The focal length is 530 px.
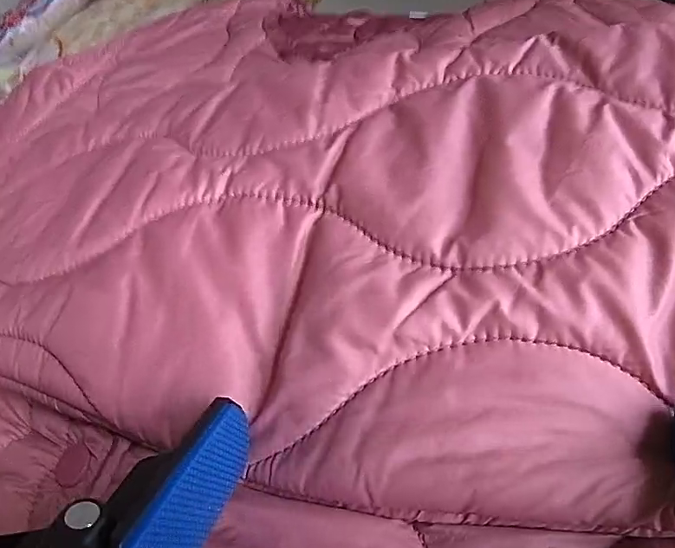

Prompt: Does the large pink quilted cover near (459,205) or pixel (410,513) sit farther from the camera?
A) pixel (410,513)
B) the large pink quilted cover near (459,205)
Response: B

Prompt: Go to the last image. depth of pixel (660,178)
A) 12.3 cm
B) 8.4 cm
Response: A

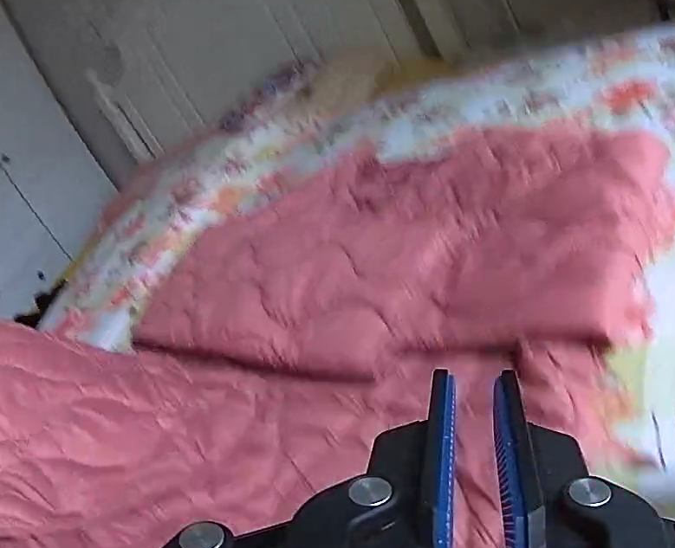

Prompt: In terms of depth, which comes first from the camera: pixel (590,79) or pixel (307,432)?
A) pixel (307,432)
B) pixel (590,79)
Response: A

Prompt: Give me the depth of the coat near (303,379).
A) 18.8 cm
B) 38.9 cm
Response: B

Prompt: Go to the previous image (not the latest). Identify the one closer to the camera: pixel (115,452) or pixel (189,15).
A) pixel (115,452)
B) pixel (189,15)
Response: A

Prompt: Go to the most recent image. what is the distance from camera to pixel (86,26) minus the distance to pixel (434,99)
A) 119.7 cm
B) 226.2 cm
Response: A

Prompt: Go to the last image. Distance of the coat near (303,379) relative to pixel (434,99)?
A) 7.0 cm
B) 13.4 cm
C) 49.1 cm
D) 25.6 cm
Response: C

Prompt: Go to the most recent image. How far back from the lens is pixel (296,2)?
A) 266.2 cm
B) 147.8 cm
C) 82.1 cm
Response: B

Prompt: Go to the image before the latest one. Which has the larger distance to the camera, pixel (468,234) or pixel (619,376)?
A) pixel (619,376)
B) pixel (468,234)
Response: B

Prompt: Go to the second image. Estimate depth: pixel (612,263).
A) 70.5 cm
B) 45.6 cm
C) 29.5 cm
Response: C

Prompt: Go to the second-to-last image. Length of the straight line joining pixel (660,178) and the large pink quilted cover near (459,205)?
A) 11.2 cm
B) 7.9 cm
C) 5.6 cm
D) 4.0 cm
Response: C

